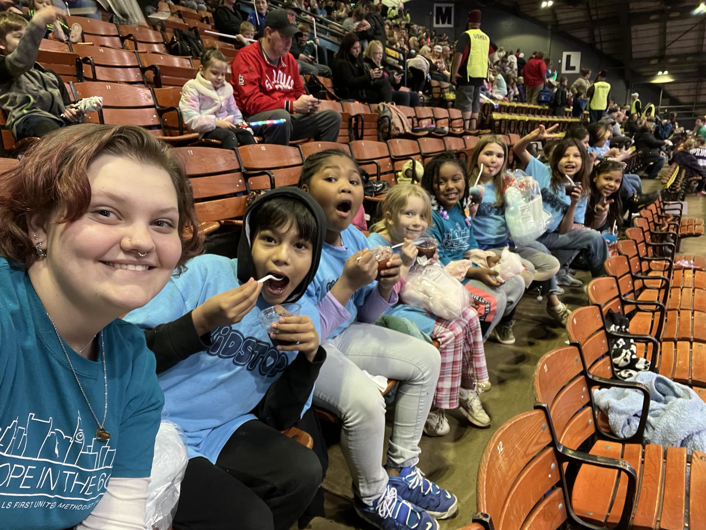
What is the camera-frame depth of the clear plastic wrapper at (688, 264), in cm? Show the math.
Opposite edges: (674, 264), (705, 265)
Actual span across the line of sight ≈ 27.4 cm
Span in pixels = √((705 - 674)² + (265 - 264)²) = 31 px
Focal length ≈ 420 px
Depth = focal length · actual span / span in pixels = 420 · 27.4 / 31 = 371.2 cm
